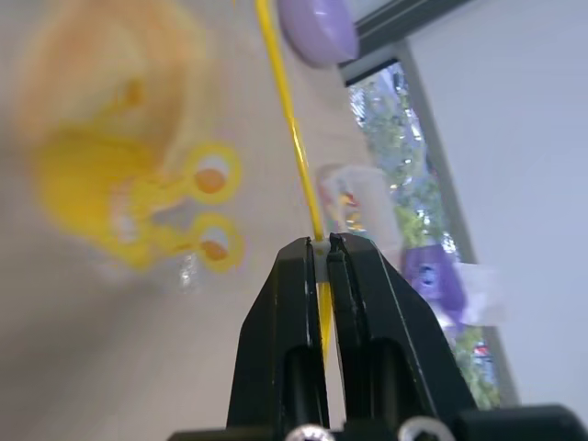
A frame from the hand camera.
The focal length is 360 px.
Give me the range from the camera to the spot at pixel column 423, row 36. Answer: Its depth is about 0.601 metres.
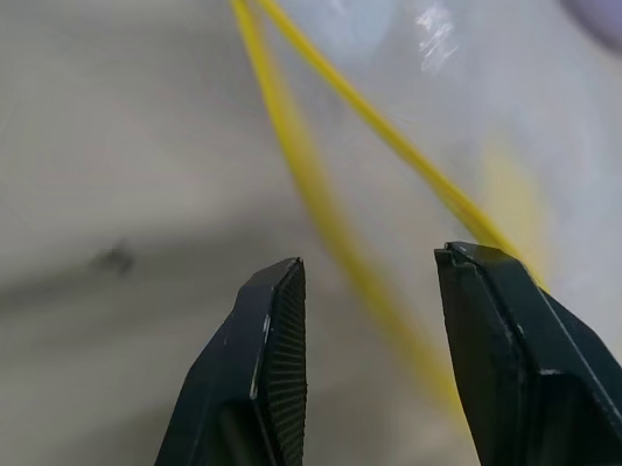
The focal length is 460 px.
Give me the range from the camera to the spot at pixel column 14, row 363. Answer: Its depth is about 0.083 metres.
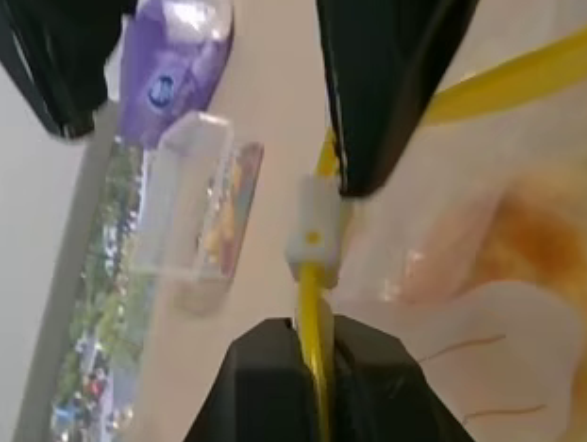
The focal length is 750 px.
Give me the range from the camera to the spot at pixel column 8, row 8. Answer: Its depth is about 0.079 metres.
